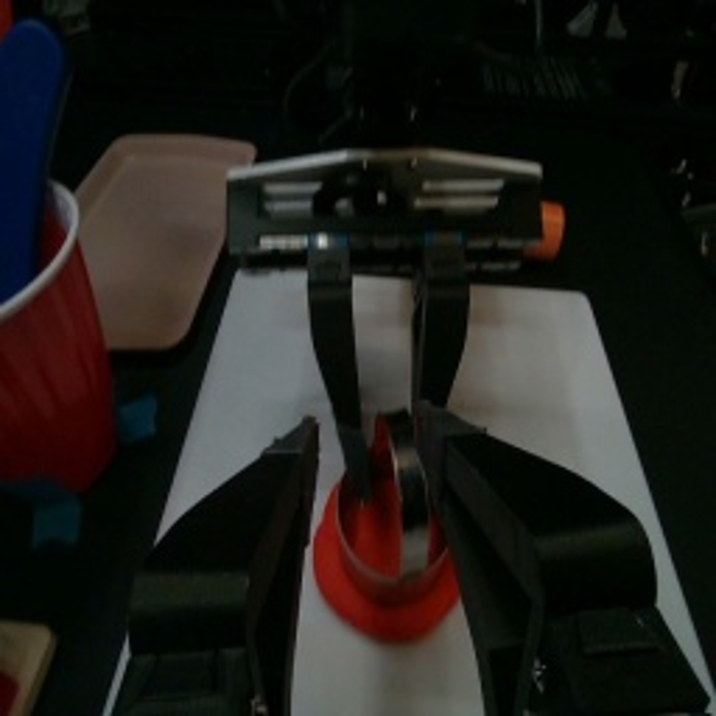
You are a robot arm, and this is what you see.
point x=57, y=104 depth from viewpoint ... 194 mm
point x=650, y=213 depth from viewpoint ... 375 mm
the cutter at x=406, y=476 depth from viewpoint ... 161 mm
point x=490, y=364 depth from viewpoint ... 283 mm
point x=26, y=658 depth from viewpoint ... 190 mm
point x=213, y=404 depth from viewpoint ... 265 mm
